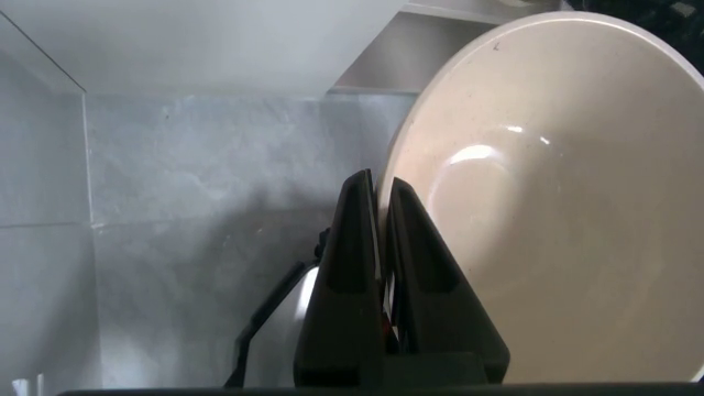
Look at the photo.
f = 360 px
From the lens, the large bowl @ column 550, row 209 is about 6.5 inches away.
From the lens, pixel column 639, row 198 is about 5.9 inches away.
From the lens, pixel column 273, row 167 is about 30.1 inches away.
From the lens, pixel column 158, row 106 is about 26.9 inches away.
